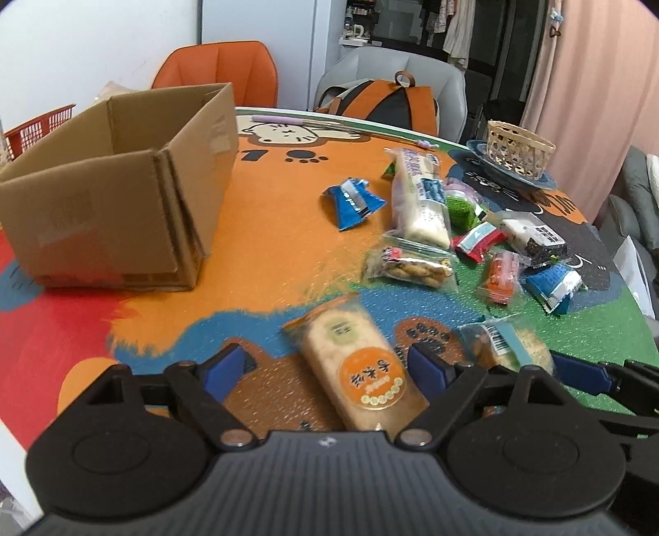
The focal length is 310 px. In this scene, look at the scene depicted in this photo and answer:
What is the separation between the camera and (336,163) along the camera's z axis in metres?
0.353

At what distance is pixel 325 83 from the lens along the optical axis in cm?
81.6

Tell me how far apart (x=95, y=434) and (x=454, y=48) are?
2.687 meters

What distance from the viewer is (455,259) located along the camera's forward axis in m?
0.228

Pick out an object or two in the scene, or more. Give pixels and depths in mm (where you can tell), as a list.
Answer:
- open cardboard box (124,194): 127 mm
- red basket (37,128)
- orange round label (354,367): 137 mm

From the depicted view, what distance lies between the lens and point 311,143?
399 millimetres

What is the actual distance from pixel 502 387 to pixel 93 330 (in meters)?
0.220

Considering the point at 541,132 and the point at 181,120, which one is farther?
the point at 541,132

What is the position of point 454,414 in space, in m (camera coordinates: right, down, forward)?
(0.032, 0.035, 0.067)

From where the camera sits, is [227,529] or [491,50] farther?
[491,50]

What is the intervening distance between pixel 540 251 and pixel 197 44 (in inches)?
53.72

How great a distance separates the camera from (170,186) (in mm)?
134

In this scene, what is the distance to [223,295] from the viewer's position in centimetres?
19.0

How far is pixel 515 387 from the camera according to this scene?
77 mm

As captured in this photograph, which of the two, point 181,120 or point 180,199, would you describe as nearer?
point 180,199

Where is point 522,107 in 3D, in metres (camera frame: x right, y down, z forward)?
(1.120, -0.964, 1.309)

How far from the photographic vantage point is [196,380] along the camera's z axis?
0.083 meters

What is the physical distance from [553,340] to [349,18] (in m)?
2.432
